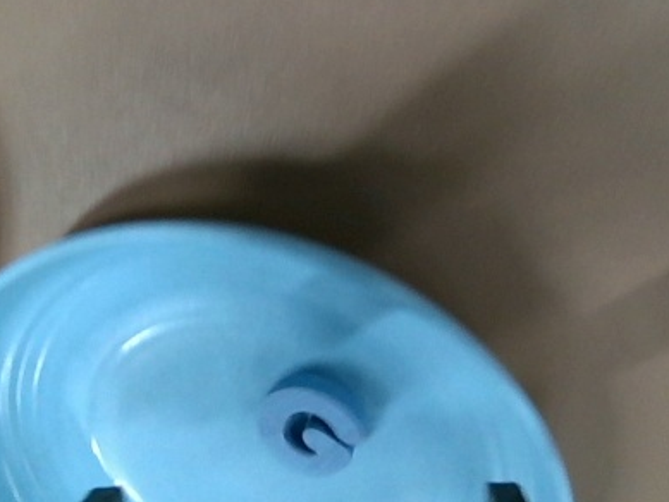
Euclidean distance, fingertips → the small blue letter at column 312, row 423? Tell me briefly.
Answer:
Around 0.031 m, I'd say.
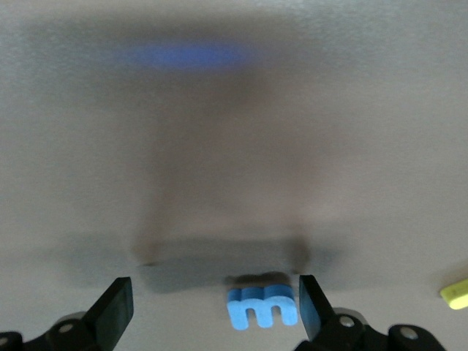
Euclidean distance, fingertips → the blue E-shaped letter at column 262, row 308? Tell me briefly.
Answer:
Around 0.032 m, I'd say.
